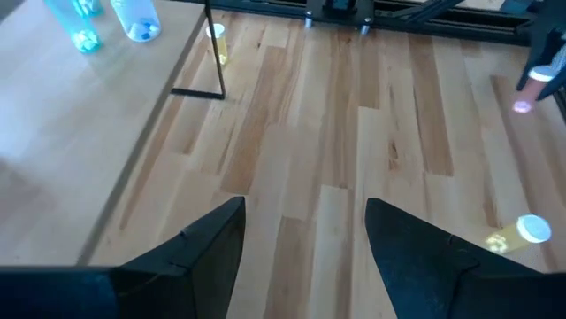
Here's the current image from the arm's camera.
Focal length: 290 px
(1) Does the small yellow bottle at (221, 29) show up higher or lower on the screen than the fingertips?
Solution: higher
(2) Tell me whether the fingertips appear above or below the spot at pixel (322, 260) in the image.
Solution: above
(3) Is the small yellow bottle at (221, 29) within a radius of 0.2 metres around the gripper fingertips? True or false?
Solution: false
